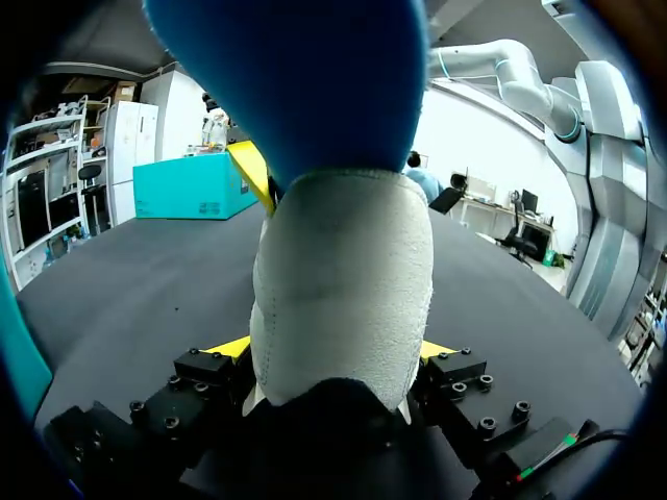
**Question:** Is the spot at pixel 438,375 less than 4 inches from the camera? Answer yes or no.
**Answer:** Yes

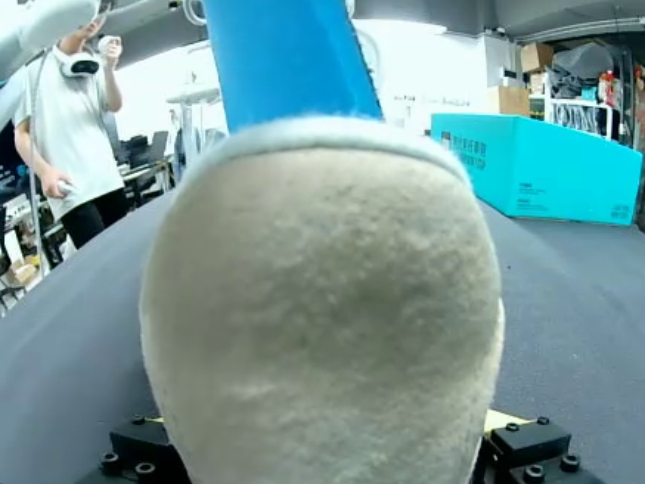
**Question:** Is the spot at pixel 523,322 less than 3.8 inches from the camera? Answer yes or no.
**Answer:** No

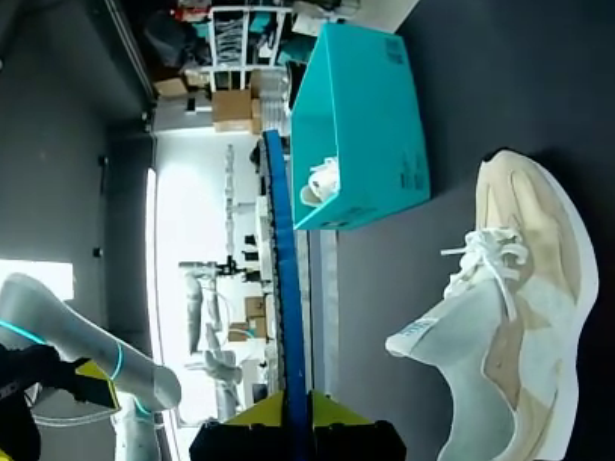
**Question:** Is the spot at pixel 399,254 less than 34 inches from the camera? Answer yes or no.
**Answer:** Yes

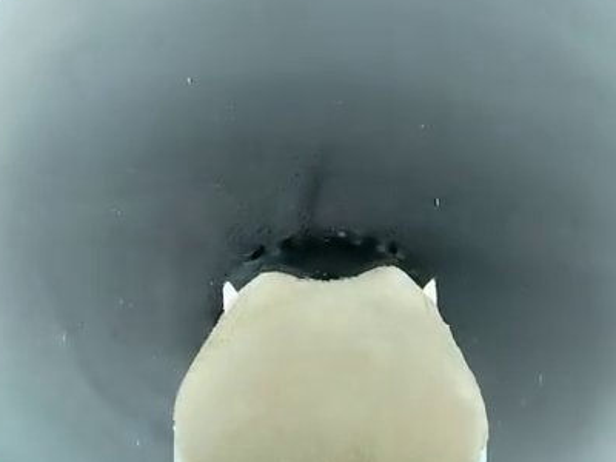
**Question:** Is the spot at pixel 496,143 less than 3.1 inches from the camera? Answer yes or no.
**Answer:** No

